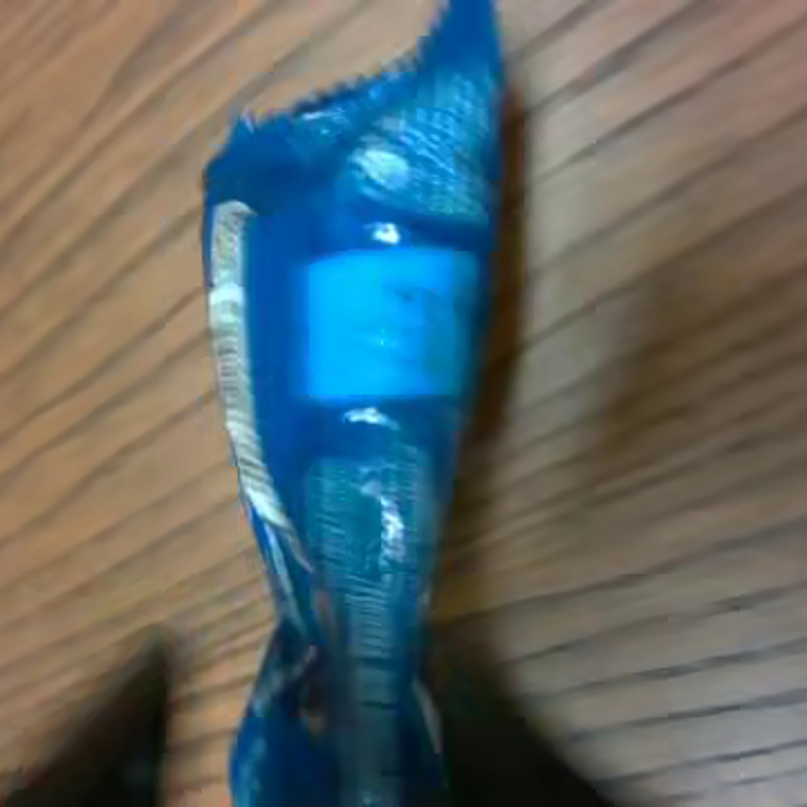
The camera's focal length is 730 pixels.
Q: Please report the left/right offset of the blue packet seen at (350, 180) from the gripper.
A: Close to 6 millimeters right.
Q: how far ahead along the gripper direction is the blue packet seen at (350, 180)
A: 24 millimeters forward.
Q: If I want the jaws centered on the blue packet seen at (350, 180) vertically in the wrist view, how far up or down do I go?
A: Target offset 58 millimeters up.
